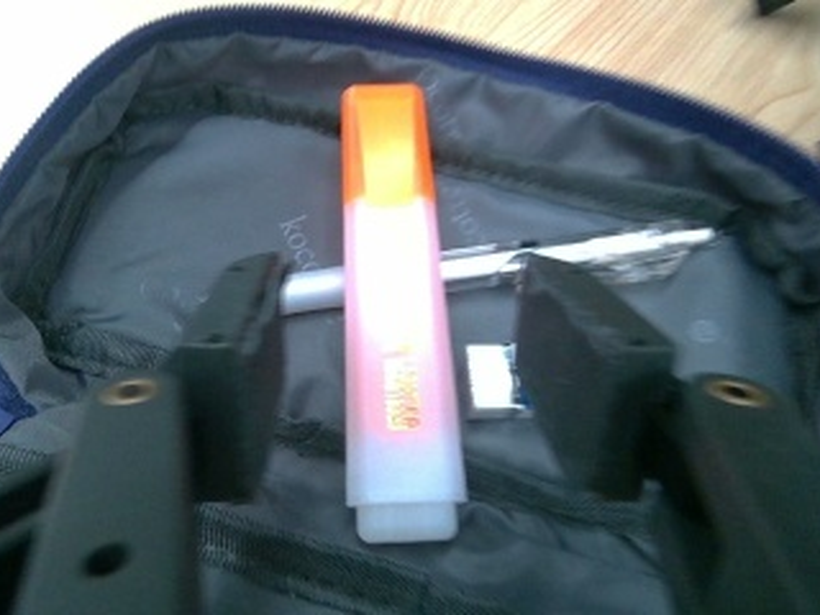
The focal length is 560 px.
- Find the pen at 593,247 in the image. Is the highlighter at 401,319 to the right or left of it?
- left
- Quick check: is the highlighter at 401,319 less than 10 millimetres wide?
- no
